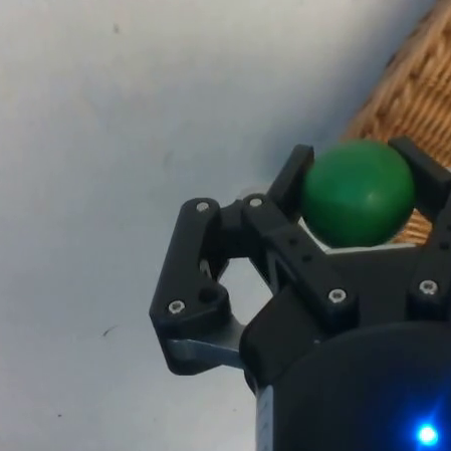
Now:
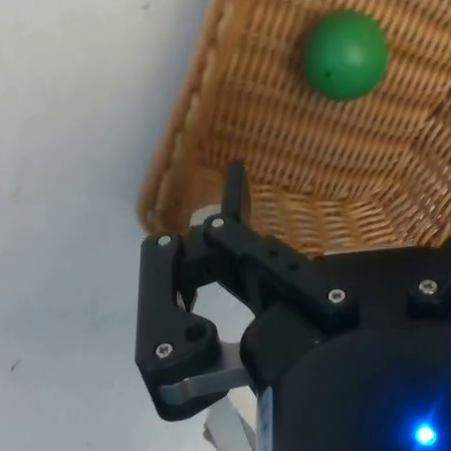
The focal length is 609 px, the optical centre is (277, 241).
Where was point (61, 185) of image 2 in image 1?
[213, 143]
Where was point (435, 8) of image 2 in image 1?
out of view
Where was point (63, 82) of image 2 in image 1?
[248, 38]
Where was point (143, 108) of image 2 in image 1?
[316, 75]
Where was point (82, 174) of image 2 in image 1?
[236, 134]
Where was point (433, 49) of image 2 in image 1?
out of view
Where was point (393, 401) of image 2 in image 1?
on the gripper
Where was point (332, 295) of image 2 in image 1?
moved
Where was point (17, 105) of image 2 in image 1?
[195, 55]
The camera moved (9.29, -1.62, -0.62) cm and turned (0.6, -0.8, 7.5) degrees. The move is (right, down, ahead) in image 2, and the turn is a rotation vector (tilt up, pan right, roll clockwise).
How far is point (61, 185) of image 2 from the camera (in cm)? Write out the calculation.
In image 1: (213, 143)
Lens distortion: small
With the camera's turn undone = (213, 143) rotated by (-0.6, 0.8, -7.5) degrees = (210, 158)
Disparity in x = 210 - 61 = 149 px
Pixels from centre = 210 - 277 = -67 px
Depth = (focal length * move right - pixels from centre * move ahead) / disparity = (609 * 9.29 - (-67) * (-0.62)) / 149 = (5657.61 - 41.54) / 149 = 5616.07 / 149 = 37.7 cm
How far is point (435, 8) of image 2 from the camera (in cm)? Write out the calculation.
In image 1: out of view, so can't triangulate
Estimated depth: about 33.0 cm
